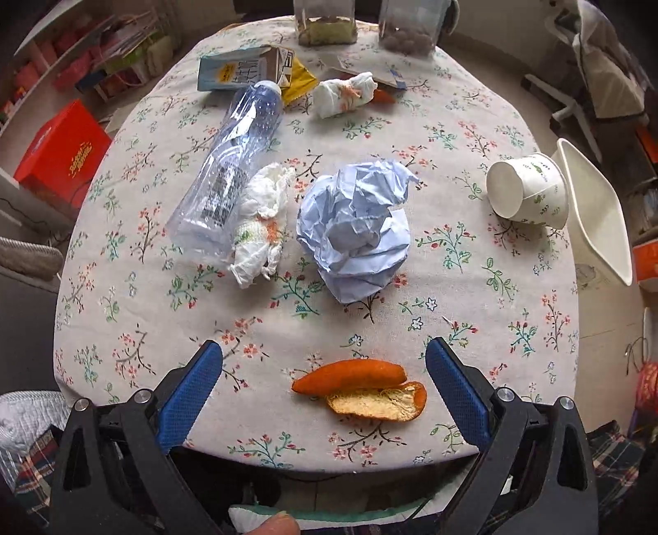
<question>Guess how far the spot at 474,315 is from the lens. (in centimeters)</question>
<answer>~17.2 cm</answer>
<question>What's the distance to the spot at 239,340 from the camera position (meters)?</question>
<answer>~0.169 m</answer>
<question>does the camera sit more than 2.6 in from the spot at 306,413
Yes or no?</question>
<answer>Yes</answer>
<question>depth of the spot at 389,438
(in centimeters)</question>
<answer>~15.0 cm</answer>
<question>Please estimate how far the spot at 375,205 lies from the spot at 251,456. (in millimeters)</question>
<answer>~185 mm</answer>
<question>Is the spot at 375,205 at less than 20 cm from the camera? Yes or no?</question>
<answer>Yes</answer>
